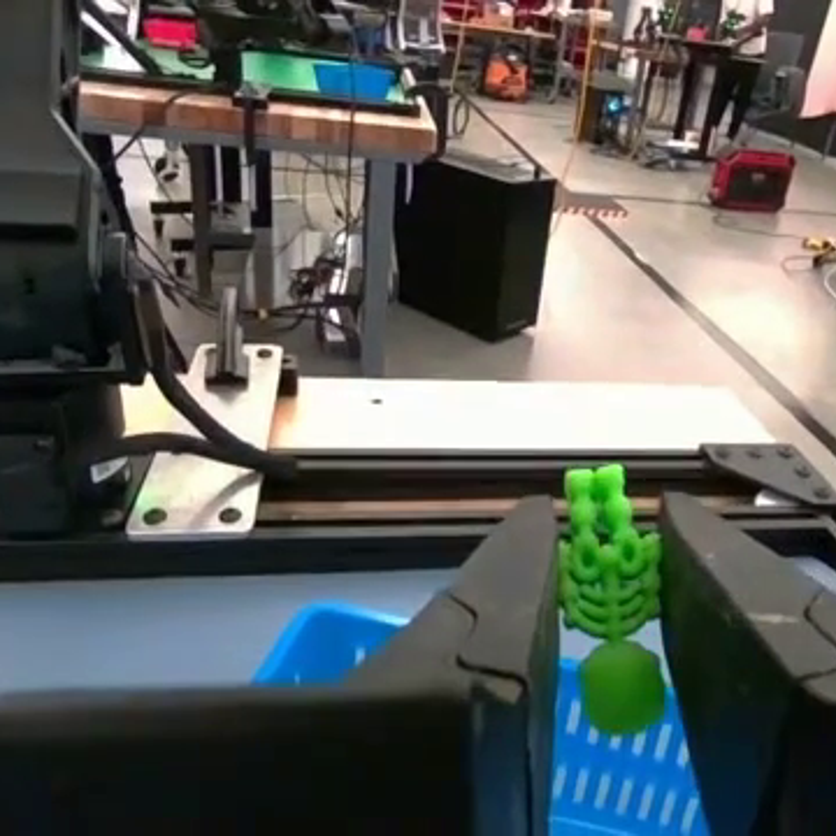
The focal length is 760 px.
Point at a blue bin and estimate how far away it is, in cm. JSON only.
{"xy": [361, 82], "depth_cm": 159.4}
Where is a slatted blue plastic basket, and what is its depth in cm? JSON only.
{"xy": [623, 776], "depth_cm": 23.7}
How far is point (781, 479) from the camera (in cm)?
41.1
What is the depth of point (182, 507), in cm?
32.9
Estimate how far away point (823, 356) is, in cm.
296.2
